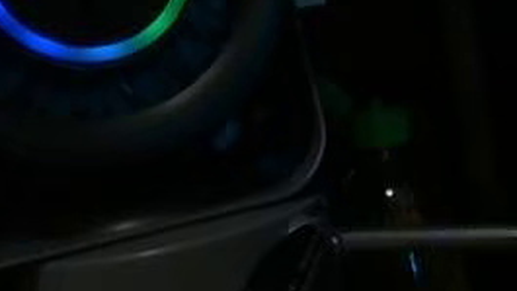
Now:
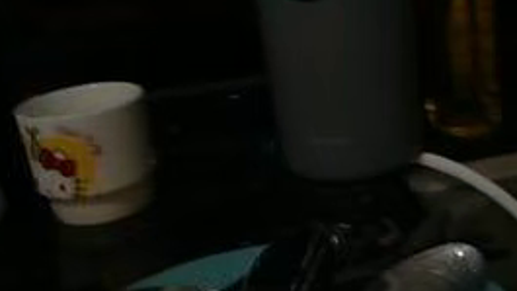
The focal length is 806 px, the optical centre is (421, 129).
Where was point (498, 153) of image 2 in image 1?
out of view
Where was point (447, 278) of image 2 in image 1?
out of view
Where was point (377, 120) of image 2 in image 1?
out of view
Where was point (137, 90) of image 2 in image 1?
out of view
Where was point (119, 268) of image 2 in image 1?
out of view
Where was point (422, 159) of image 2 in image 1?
out of view
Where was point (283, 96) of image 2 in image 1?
out of view
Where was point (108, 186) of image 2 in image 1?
out of view
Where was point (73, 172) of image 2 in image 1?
out of view
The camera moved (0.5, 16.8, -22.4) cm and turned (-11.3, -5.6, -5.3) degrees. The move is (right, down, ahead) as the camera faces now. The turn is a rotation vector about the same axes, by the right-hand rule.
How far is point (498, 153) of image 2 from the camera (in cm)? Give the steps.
In image 1: out of view, so can't triangulate
Depth ≈ 66.0 cm
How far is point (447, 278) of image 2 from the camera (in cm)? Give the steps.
In image 1: out of view, so can't triangulate
Depth ≈ 36.7 cm
